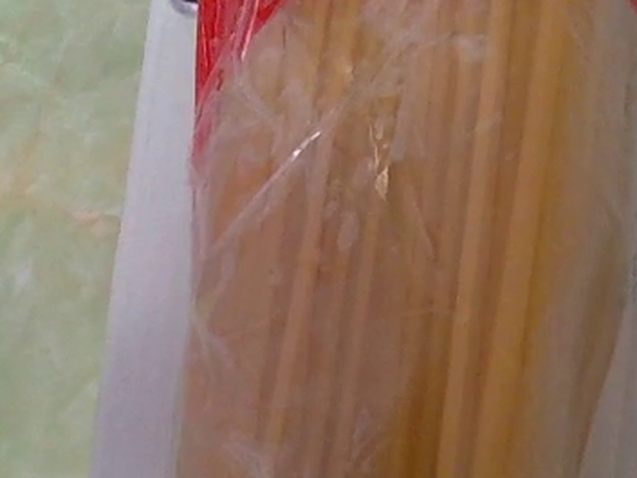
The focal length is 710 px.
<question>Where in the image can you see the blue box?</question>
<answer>not in the image</answer>
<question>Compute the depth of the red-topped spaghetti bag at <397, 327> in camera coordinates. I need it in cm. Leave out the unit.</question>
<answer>9.0</answer>
